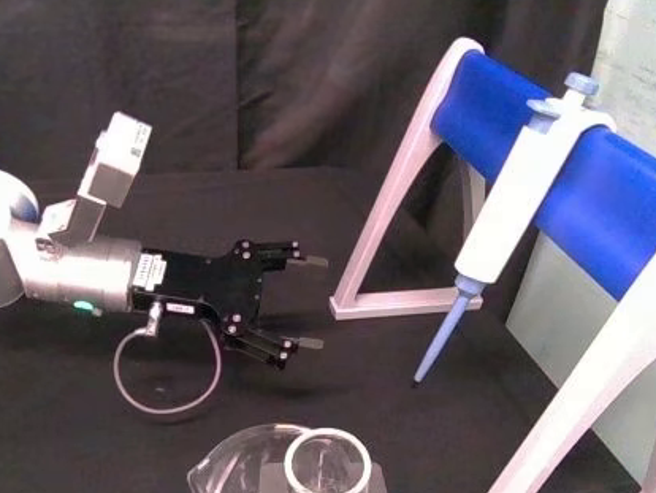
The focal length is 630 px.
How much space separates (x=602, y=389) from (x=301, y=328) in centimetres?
33.2

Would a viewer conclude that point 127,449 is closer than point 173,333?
Yes

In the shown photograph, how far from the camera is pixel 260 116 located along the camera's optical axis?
35.50 inches

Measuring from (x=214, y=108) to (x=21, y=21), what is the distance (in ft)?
0.857

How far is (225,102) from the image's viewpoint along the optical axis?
2.836 feet

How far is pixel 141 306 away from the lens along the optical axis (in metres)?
0.472

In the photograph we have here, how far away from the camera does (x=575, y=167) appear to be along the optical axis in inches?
15.61

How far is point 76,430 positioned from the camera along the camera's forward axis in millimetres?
479

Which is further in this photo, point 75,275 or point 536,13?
point 536,13

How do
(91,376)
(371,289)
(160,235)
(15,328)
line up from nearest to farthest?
(91,376) < (15,328) < (371,289) < (160,235)

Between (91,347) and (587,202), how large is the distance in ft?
1.413

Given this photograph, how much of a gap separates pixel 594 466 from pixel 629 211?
0.263m

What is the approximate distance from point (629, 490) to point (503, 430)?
0.339ft

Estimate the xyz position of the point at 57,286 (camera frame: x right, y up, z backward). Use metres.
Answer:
(-0.201, -0.029, -0.446)

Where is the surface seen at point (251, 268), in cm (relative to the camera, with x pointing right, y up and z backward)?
(-6.1, -1.8, -49.2)

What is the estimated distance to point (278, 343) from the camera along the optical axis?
1.511 feet

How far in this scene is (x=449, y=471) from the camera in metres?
0.498

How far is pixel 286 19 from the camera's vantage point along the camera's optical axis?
0.839 metres

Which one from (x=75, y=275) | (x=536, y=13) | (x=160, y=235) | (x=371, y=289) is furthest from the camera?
(x=536, y=13)

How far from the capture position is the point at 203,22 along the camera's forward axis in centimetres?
79.9

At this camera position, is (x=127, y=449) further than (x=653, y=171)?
Yes

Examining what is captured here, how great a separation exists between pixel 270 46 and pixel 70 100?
27.4 cm

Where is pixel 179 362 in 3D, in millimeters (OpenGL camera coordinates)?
(-136, -106, -558)
